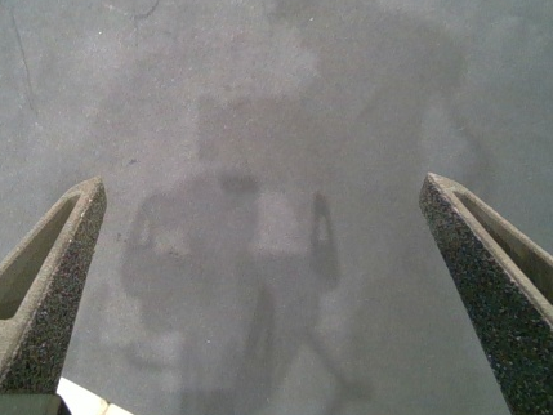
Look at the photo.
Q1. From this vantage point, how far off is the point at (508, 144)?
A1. Roughly 27.1 centimetres

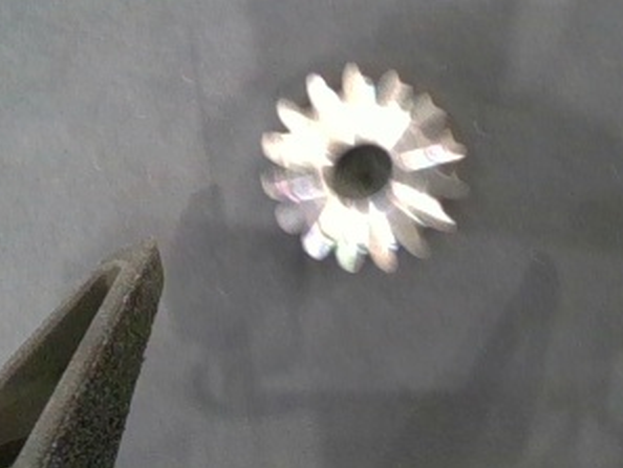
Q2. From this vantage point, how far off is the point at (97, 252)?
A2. Roughly 18.7 centimetres

